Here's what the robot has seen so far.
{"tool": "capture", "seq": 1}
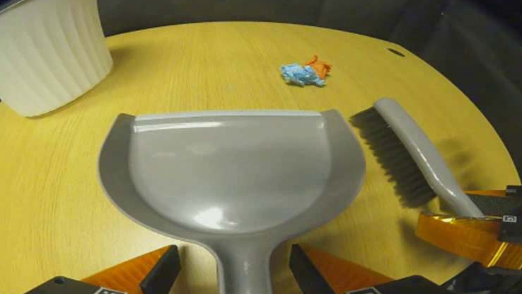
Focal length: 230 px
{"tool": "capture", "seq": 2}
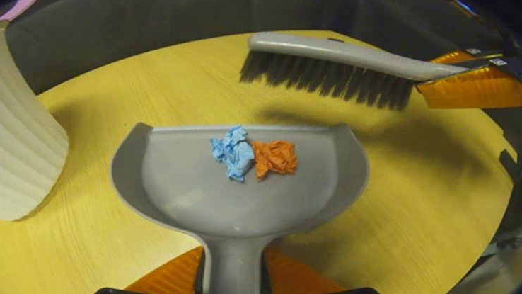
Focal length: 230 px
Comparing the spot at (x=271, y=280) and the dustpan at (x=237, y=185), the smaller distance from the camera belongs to the spot at (x=271, y=280).
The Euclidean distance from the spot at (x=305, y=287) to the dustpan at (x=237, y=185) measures 12cm.
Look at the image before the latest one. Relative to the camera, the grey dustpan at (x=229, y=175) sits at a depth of 18cm.
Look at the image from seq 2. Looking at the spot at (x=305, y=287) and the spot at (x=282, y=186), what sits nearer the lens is the spot at (x=305, y=287).
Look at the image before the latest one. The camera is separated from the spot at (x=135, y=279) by 8cm.
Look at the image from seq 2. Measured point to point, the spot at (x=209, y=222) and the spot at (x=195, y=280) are 8cm apart.
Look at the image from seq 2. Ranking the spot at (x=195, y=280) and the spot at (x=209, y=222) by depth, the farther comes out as the spot at (x=209, y=222).
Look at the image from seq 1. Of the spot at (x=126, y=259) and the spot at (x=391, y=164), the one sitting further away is the spot at (x=391, y=164).
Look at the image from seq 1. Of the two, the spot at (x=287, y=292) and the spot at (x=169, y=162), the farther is the spot at (x=169, y=162).
